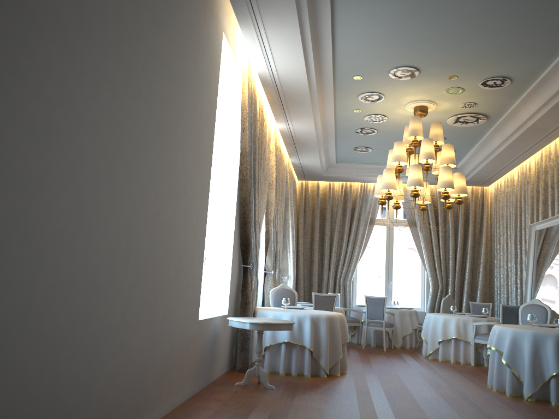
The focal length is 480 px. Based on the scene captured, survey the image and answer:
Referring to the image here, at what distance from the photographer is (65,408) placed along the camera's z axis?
8.71 ft

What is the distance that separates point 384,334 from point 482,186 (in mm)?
5197

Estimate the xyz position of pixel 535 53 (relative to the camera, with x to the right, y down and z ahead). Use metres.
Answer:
(3.28, -2.00, 6.20)

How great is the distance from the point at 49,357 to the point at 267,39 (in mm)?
4400

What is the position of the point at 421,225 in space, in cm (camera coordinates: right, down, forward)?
(366, 42, 1251)

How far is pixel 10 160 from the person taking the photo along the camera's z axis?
7.03 feet

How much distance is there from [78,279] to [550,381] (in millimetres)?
5596

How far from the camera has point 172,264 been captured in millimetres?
4258

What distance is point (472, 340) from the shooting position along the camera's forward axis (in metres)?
8.61

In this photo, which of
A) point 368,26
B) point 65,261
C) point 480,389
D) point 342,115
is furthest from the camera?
point 342,115

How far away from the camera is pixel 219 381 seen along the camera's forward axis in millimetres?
5859

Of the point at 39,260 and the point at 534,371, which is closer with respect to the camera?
the point at 39,260

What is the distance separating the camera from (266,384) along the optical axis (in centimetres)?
563

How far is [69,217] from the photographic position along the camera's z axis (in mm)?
2621

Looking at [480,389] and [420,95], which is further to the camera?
[420,95]

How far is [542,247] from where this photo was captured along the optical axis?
8.65 m

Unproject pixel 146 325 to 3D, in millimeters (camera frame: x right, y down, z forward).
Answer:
(-1025, 899, 3734)

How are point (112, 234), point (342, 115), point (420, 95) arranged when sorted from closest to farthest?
point (112, 234) < point (420, 95) < point (342, 115)

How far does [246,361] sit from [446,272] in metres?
7.52

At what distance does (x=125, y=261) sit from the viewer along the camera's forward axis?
131 inches

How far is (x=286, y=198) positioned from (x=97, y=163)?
8631mm

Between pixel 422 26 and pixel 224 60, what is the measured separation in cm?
251

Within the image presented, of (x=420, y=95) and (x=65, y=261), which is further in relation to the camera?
(x=420, y=95)
